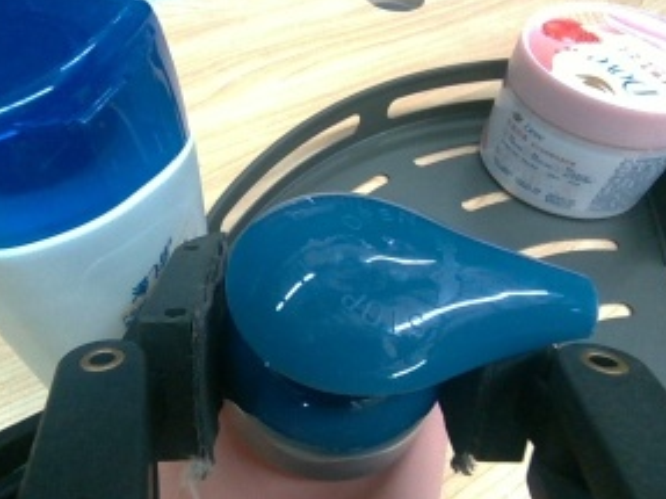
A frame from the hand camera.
> does the pink-lidded round jar located at (609, 98) sit further than 52 centimeters away from the lens
nope
> Find out if the blue cap located at (17, 133) is farther than 12 centimeters from the camera
nope
> I want to know how far the dark fan-shaped tray located at (620, 272) is from the camera.
approx. 26.8 centimeters
> In terms of distance from the camera, does the pink bottle located at (388, 295) exceed pixel (616, 31)?
nope
